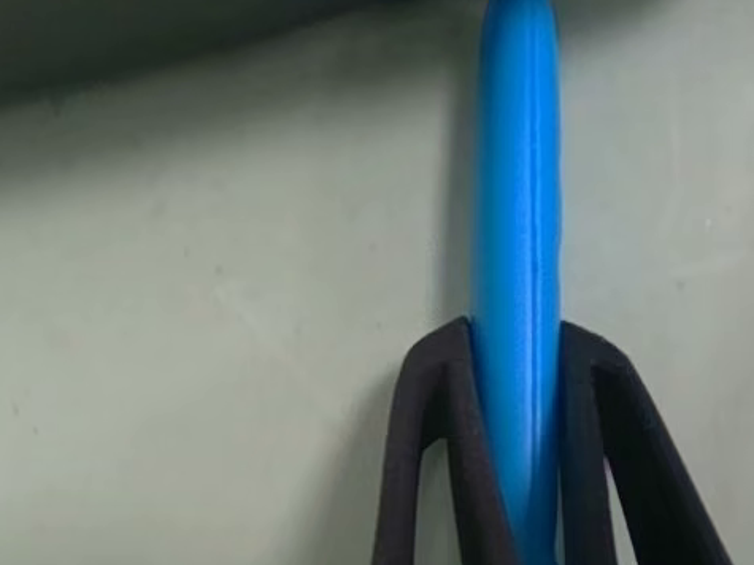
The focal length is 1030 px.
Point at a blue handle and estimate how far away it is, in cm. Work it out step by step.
Position in the image: (518, 191)
Edge pixels: (474, 335), (559, 333)
Span in the image = sqrt((559 - 474)^2 + (335 - 333)^2) = 85 px
True span ≈ 1.0 cm
Distance from the camera = focal length * true span / span in the image = 1030 * 1.0 / 85 = 12.1 cm
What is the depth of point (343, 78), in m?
0.147
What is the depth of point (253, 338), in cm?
14.3
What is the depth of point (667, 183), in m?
0.146
